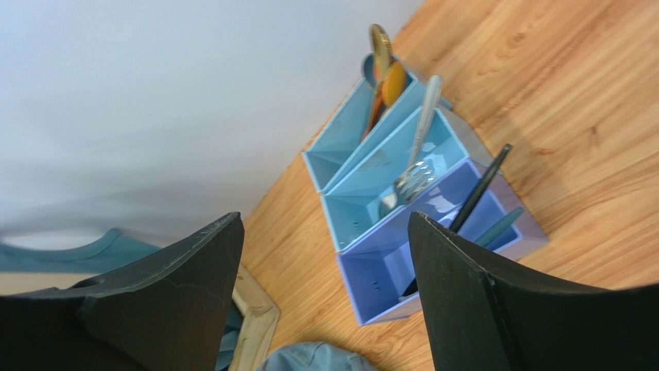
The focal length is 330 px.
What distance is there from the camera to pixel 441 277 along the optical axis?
0.347 feet

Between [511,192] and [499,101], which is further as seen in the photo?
[499,101]

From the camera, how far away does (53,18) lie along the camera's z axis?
0.338 m

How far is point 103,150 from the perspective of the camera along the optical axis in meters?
0.472

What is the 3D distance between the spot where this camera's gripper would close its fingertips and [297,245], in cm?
40.3

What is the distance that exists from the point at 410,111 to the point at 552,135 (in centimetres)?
12.9

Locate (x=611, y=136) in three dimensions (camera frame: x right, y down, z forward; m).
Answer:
(0.224, -0.037, 0.257)

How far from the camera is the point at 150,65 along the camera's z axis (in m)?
0.399

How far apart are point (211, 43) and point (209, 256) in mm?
363

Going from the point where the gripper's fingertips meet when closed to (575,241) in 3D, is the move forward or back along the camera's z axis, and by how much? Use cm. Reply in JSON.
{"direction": "forward", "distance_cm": 11.1}

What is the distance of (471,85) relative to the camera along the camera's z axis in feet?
1.181

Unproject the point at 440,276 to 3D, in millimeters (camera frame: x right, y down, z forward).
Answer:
(37, 30, 107)

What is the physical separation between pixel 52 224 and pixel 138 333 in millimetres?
642

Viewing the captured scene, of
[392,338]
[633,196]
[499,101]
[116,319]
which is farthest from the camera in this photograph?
[392,338]

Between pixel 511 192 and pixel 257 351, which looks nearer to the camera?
pixel 511 192

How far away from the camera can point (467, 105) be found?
35.9 cm

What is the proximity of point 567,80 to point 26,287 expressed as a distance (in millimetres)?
646

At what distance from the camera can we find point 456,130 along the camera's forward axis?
0.289m

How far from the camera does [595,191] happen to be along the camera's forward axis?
258 millimetres

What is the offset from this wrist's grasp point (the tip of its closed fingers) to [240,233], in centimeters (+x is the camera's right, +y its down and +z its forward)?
(-3.7, 0.4, -0.3)

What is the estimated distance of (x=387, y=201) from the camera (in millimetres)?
397

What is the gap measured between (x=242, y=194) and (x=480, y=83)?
446 millimetres

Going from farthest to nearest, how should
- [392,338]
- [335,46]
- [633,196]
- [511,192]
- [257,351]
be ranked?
[257,351], [335,46], [392,338], [511,192], [633,196]

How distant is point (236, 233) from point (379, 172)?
26.7 cm

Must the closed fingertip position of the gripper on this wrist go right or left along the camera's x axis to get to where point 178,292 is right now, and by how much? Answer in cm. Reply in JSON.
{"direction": "left", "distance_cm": 3.8}

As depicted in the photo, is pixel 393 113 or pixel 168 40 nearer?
pixel 393 113

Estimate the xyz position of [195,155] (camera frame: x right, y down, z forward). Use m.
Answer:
(-0.207, -0.045, 0.528)
